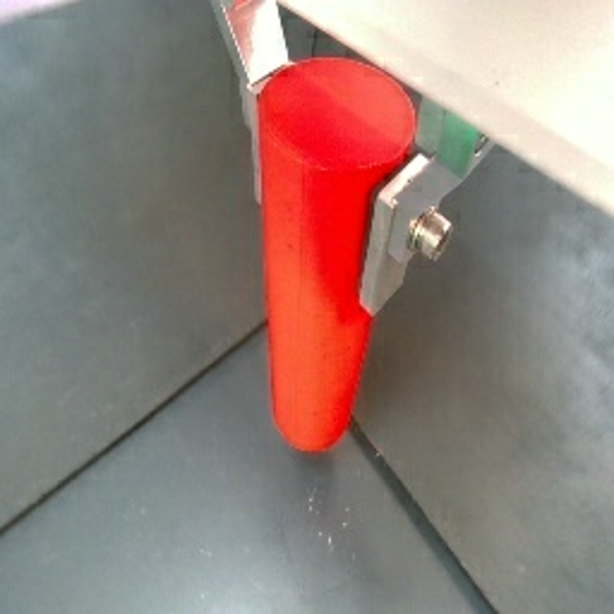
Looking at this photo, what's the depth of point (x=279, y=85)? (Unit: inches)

Around 5.2 in.

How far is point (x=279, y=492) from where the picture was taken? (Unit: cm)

26.0 cm from the camera.

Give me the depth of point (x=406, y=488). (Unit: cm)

26.0 cm.

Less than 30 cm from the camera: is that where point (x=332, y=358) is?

yes

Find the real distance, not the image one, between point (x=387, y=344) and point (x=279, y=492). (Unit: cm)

10.8 cm or so.

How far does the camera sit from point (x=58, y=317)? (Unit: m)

Estimated at 0.247 m.

